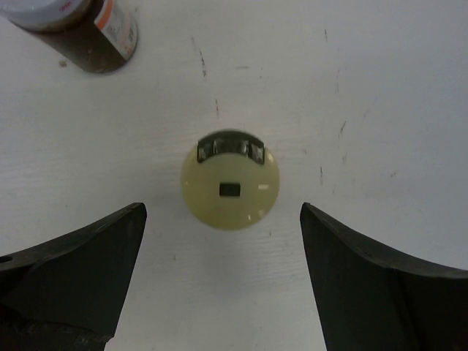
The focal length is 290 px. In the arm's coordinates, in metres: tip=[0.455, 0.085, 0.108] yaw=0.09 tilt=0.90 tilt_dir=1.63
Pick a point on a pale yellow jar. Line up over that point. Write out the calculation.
Pale yellow jar: pixel (230, 190)
Where the gripper would land: (222, 211)
Gap right in the image ~ 0.004 m
Gap up in the image ~ 0.012 m
Image right, in the arm's axes = (cos(yaw), sin(yaw)) = (cos(0.09), sin(0.09)) = (0.996, 0.090)
Image up, in the arm's axes = (-sin(yaw), cos(yaw)) = (-0.090, 0.996)
Move = gap right * image right + gap up * image up = 0.004 * (0.996, 0.090) + 0.012 * (-0.090, 0.996) = (0.003, 0.012) m
Target = tip + move = (0.455, 0.085) + (0.003, 0.012) = (0.458, 0.097) m
Length of the move = sqrt(0.003**2 + 0.012**2) = 0.012 m
Lined up before moving (within 0.02 m)? 0.012 < 0.02, so yes
